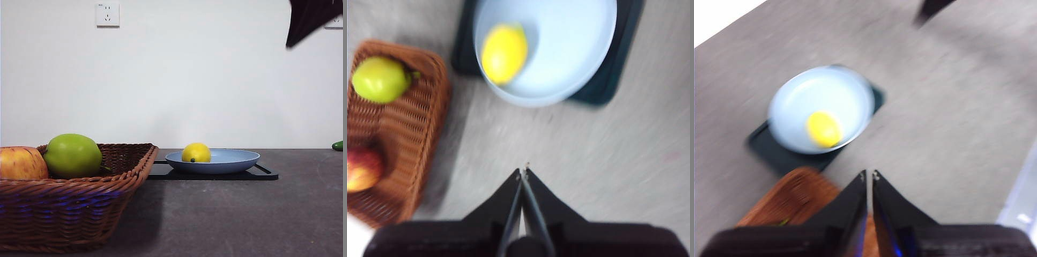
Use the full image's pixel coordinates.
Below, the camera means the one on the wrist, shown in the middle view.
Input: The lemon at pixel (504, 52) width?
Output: 2.4 inches.
